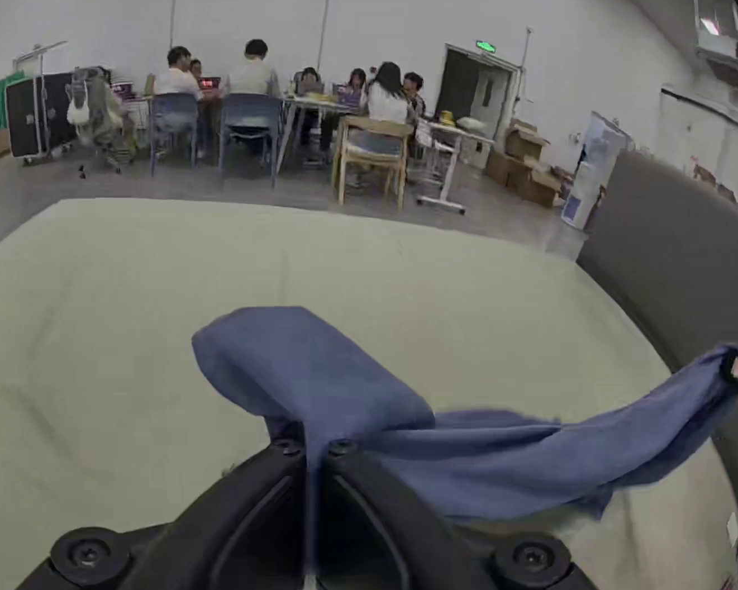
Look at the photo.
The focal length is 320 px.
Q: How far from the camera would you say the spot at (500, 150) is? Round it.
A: Around 5.5 m.
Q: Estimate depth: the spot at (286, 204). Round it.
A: 2.3 m or so.
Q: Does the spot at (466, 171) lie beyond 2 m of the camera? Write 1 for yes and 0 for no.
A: 1
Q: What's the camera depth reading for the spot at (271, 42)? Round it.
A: The spot at (271, 42) sits about 3.9 m away.
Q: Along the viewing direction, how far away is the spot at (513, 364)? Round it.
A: That's 0.6 m.
